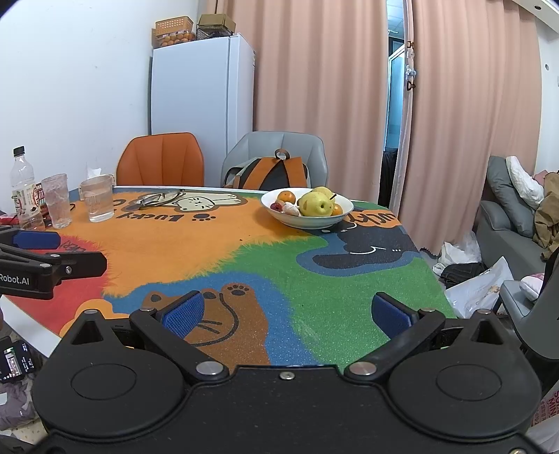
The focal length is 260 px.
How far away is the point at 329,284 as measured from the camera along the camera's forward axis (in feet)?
1.178

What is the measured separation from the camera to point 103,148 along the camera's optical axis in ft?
3.173

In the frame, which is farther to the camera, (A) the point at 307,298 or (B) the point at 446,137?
(B) the point at 446,137

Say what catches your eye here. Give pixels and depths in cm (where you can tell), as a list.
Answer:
- yellow pear (316,204): 48.3 cm
- plastic bottle (23,189)

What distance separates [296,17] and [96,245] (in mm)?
1801

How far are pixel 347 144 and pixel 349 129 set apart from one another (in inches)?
4.13

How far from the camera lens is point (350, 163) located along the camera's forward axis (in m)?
1.711

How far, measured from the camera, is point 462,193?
168.2 cm

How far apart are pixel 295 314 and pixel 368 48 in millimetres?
1803

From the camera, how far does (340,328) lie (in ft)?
0.921

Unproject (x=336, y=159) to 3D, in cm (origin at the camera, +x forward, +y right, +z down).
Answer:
(172.5, 34.2, -49.4)

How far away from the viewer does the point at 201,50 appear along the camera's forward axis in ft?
3.598

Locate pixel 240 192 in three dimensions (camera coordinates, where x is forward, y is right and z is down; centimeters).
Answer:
(75.2, -13.7, -11.2)

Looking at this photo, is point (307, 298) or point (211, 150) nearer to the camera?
point (307, 298)

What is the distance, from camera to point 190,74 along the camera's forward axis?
3.798 ft

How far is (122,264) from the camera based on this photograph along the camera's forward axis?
0.367 meters

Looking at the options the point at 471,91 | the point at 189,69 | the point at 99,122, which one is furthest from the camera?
the point at 471,91

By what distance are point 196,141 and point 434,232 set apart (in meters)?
1.818
